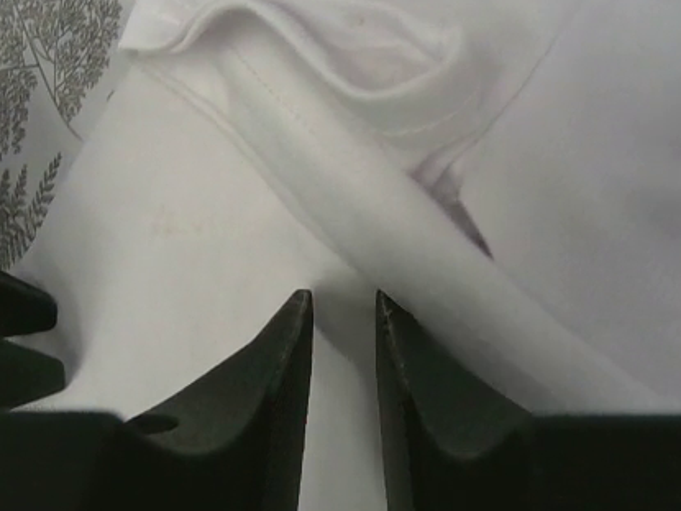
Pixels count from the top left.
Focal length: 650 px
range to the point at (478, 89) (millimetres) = 141
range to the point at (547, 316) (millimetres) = 132
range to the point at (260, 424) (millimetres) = 79
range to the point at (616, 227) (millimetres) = 127
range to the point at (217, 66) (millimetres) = 181
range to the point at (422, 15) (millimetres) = 149
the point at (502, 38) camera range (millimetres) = 139
